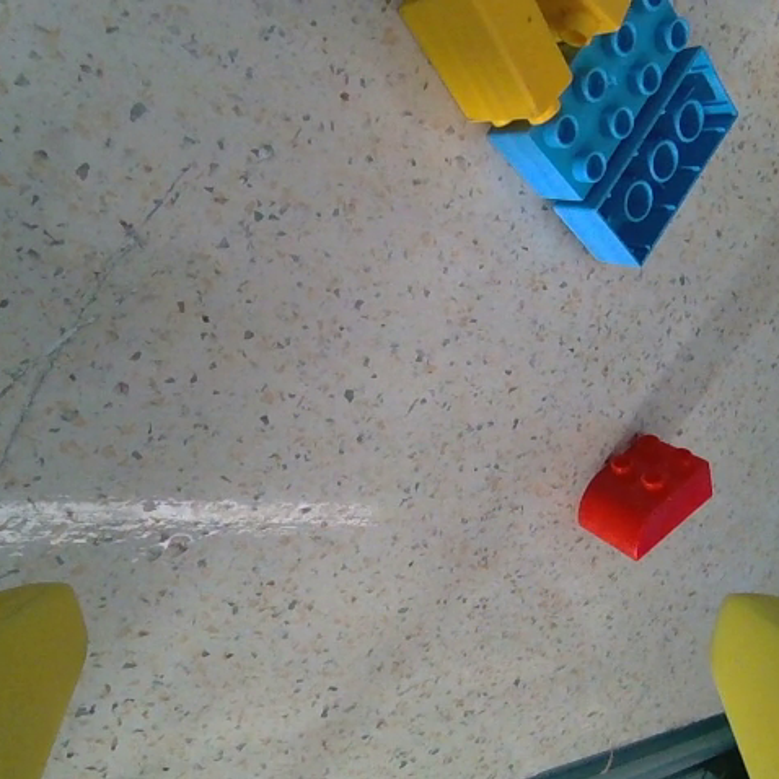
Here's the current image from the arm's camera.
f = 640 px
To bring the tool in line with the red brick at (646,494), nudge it right.
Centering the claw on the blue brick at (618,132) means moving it 7 cm right and 6 cm up.
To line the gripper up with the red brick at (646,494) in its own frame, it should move 10 cm right and 8 cm down.
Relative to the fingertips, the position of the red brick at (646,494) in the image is higher.
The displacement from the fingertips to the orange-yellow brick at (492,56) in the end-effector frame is 2 cm right, 8 cm up and 11 cm forward.
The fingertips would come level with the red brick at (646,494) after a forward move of 14 cm.
